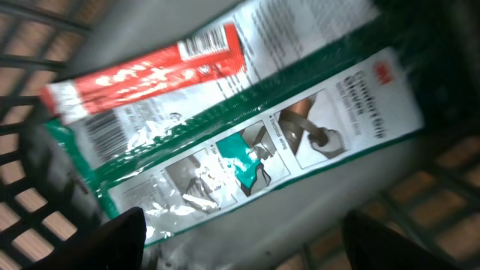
1. Given the wrist camera frame, should the end effector be moved up or down to point directly at the printed plastic glove pack located at (354, 76)?
up
2. Given the gripper's current pointing direction, how far ahead of the fingertips is the printed plastic glove pack located at (354, 76), in meters? Leave out the unit.
0.093
3. From the wrist camera, does the printed plastic glove pack located at (354, 76) show up left or right of the gripper?
right
